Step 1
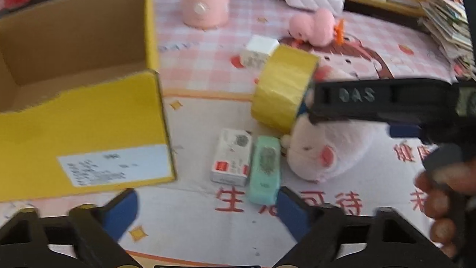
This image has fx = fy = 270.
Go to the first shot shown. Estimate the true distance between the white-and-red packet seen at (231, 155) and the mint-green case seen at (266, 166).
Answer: ~3.3 cm
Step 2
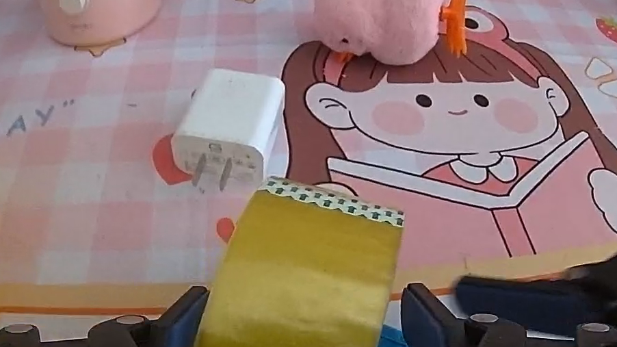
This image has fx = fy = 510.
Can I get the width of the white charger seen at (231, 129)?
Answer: ~4.5 cm
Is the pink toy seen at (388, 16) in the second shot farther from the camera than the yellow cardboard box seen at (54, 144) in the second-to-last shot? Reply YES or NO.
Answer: YES
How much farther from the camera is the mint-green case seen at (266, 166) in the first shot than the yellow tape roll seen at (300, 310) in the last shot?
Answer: 11.5 cm
